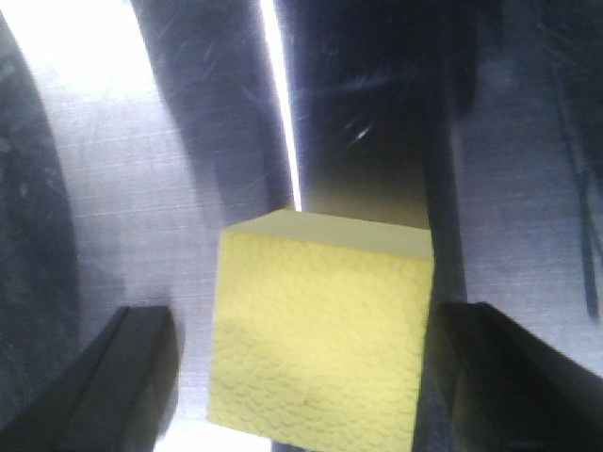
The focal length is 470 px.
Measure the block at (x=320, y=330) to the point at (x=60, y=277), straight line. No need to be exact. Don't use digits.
Seventeen centimetres.
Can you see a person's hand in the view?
no
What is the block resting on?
a dark, shiny surface
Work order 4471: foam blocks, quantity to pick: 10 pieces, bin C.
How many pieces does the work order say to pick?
10 pieces
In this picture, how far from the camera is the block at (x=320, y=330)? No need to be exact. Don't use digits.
Eleven centimetres.
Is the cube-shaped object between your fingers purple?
No, the cube-shaped object is yellow.
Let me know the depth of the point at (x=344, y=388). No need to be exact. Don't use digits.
Eleven centimetres.
